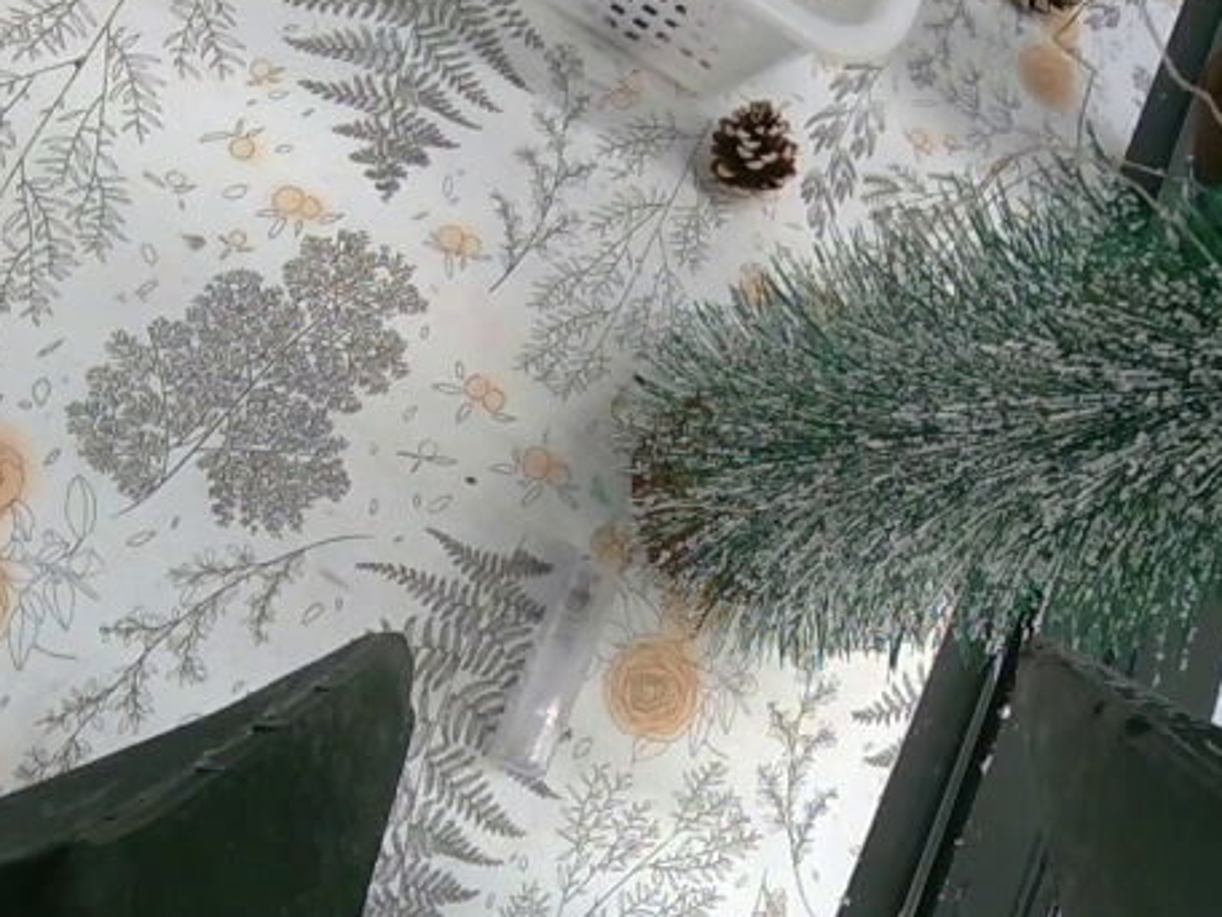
the depth move for the tree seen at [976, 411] to reach the pine cone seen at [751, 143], relative to the camera, is farther
In this photo, the way the pine cone must go, left or right, to reach the tree is right.
The vertical direction in the picture that takes the tree to the pine cone is up.
